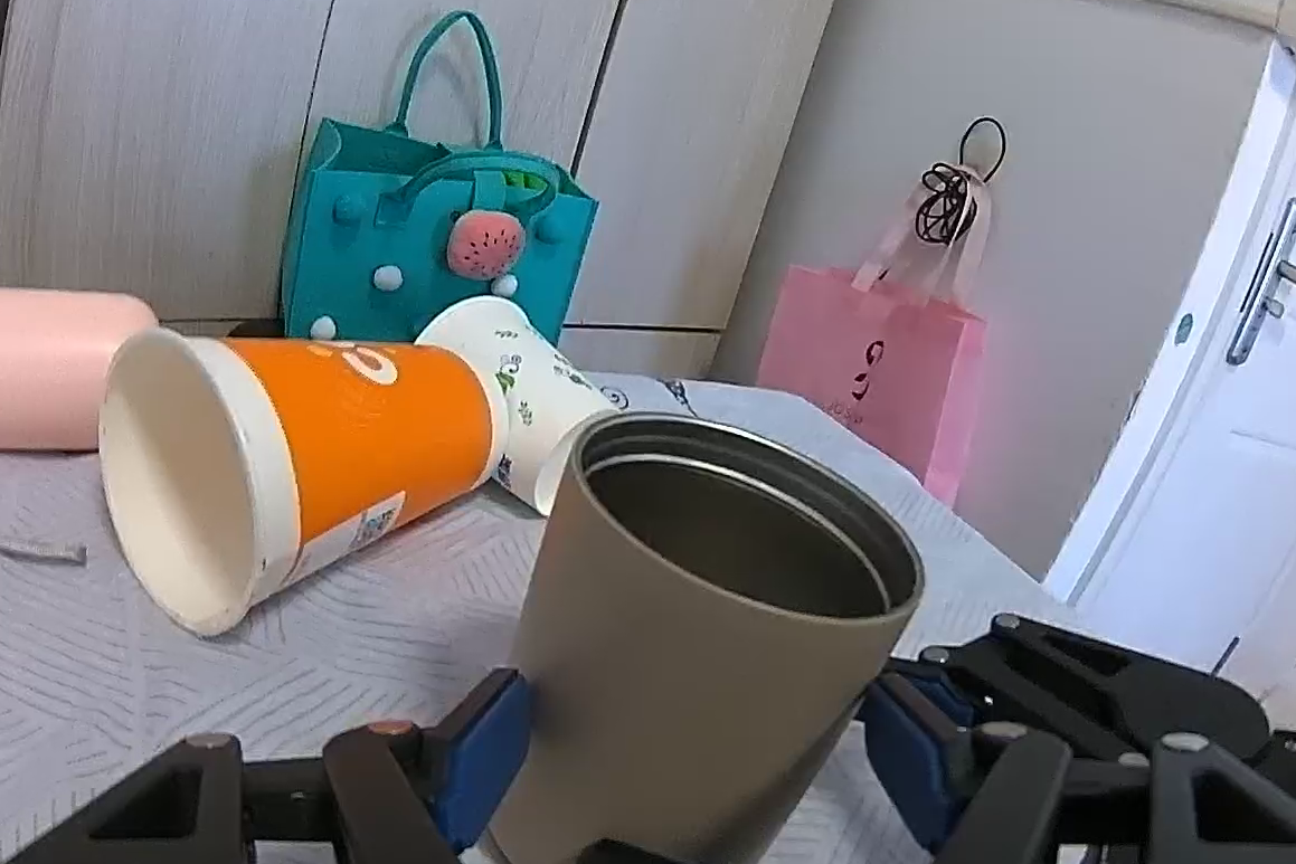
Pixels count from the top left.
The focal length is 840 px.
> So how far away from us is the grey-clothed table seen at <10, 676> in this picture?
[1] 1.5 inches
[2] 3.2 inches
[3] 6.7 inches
3
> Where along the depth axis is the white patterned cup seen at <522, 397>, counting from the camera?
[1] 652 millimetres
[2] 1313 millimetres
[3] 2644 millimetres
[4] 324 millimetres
4
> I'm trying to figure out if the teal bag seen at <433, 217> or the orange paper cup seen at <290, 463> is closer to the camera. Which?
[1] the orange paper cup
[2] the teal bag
1
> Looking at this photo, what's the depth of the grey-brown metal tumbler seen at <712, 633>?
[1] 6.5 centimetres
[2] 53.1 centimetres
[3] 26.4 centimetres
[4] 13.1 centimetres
4
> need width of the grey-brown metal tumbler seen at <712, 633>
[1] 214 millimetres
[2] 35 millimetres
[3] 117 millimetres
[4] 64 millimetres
4
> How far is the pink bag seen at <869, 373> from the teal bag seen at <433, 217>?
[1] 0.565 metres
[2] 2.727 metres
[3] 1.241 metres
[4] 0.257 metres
1
